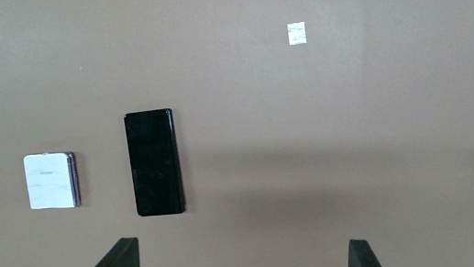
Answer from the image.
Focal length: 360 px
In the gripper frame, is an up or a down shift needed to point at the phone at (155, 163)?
Down.
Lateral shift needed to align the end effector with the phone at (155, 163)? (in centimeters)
Left 15.6 cm.
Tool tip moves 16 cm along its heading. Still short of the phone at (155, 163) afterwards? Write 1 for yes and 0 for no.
1
